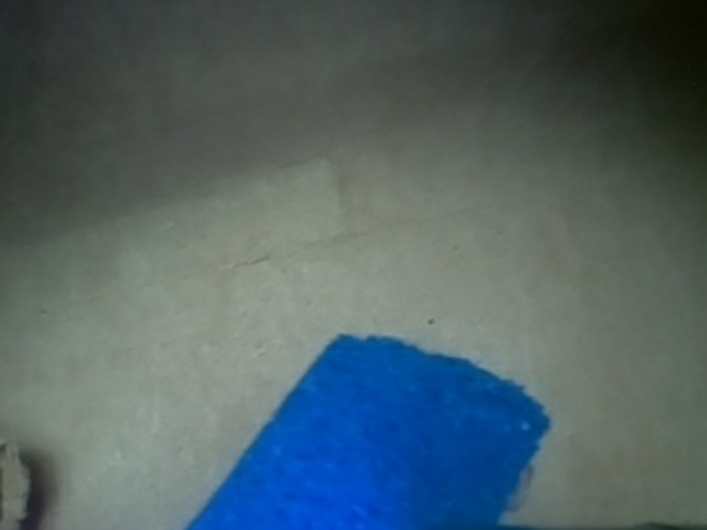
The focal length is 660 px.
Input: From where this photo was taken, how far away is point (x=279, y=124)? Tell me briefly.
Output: Seen from the camera, point (x=279, y=124) lies at a depth of 9.6 centimeters.
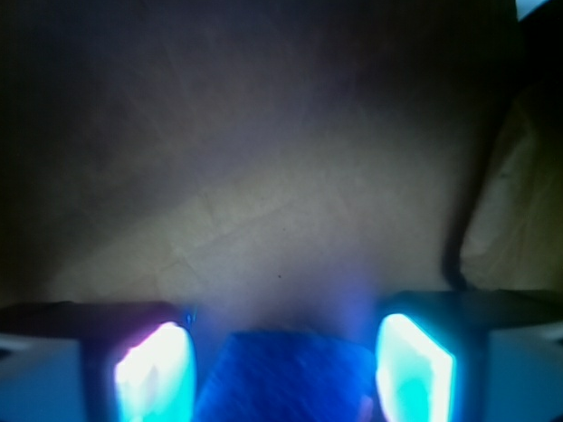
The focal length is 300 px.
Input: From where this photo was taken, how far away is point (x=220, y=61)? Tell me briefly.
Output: Seen from the camera, point (x=220, y=61) lies at a depth of 7.4 centimeters.
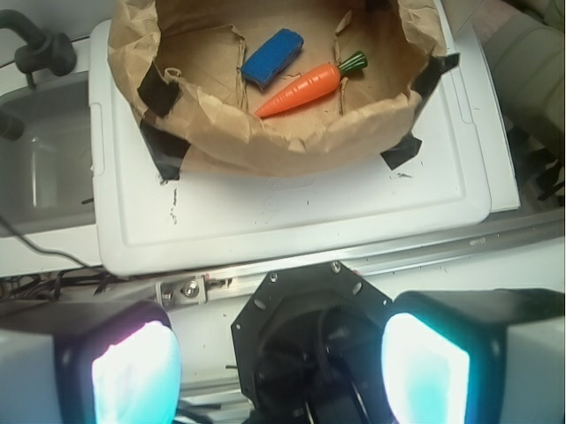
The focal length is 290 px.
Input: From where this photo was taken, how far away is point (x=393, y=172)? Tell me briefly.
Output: Seen from the camera, point (x=393, y=172) lies at a depth of 29.7 centimeters.
